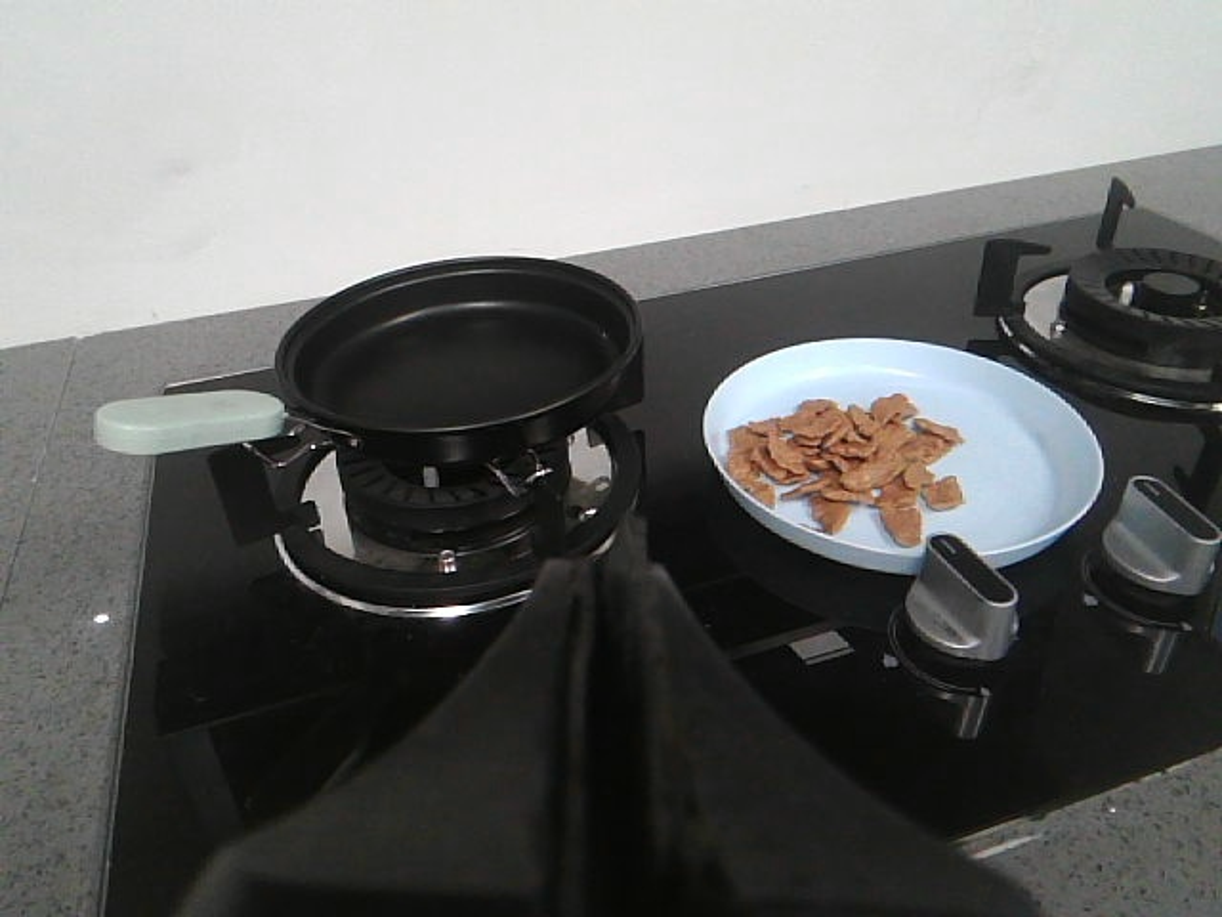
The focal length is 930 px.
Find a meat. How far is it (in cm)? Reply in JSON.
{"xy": [844, 459], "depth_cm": 45.4}
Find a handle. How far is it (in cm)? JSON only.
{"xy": [188, 421], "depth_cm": 32.9}
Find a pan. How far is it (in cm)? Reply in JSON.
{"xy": [463, 352], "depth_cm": 46.8}
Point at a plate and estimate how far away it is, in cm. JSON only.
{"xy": [1032, 451], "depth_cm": 46.6}
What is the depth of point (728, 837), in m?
0.061
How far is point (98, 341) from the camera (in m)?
0.627
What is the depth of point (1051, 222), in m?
0.742
